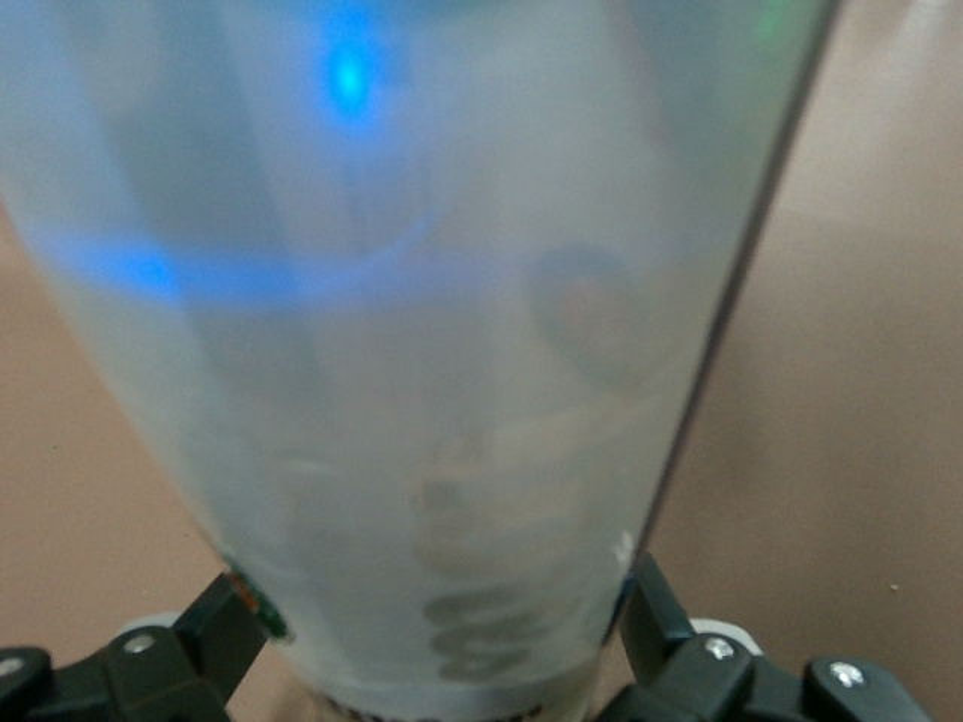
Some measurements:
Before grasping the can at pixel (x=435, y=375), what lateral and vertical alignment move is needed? Left by 0.0 centimetres and up by 6.4 centimetres
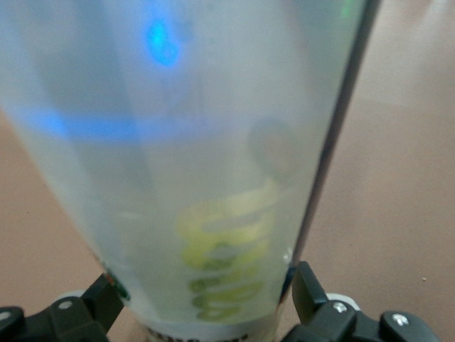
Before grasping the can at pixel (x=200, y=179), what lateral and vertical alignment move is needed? Left by 1.0 centimetres and up by 5.6 centimetres
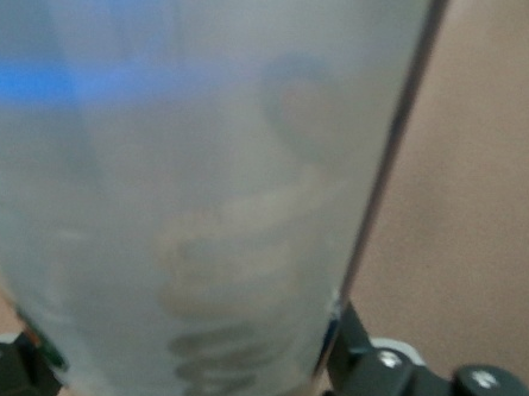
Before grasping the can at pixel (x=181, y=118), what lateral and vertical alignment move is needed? Left by 0.4 centimetres and up by 7.3 centimetres
